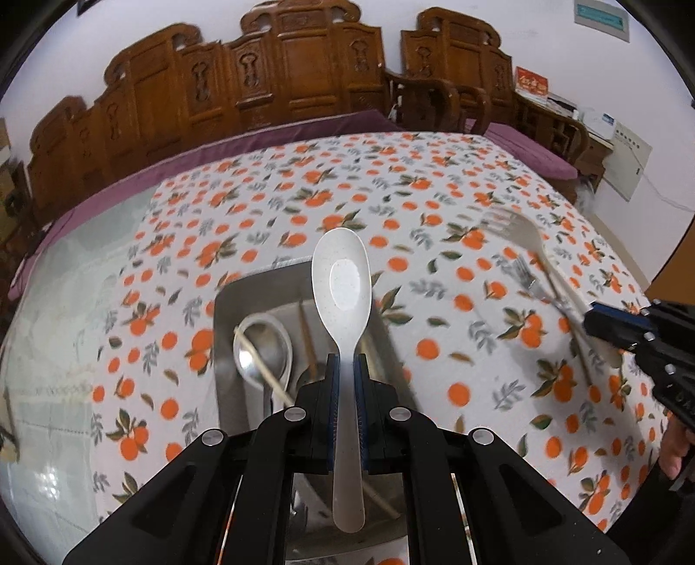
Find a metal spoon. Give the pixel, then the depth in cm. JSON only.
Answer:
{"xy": [263, 354], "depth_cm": 20.5}

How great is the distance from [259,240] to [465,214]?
0.926 feet

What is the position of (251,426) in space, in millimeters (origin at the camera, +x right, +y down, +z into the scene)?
(-74, 102, 182)

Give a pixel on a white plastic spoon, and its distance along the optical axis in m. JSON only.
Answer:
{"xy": [343, 278], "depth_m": 0.138}

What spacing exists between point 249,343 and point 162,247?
0.253 metres

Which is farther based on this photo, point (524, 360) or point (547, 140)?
point (547, 140)

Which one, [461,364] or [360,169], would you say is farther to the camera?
[360,169]

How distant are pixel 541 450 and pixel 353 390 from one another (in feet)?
0.625

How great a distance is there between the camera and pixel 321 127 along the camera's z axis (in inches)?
34.45

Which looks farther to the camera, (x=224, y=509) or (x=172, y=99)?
(x=172, y=99)

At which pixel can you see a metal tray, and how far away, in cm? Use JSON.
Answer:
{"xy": [224, 304], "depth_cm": 19.9}

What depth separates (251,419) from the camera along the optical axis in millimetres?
185

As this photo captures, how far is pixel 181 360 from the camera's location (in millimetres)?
217

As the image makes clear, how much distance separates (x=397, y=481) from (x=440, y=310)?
159 millimetres

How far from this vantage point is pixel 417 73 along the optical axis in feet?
2.962

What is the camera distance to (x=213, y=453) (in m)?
0.058

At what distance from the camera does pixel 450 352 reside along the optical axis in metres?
0.220

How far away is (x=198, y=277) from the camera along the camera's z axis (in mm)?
281

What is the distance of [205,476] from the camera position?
50 mm

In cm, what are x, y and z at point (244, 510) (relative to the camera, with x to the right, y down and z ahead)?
(-2.3, 4.7, 4.2)
